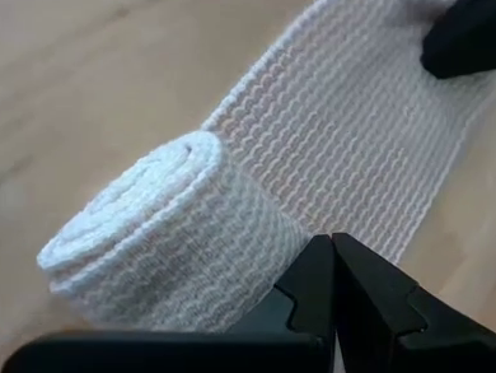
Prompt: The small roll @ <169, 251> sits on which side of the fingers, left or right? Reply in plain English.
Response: It's left for the small roll @ <169, 251>.

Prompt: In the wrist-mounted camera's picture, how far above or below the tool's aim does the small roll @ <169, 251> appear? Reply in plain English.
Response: A correction of 0.5 in up.

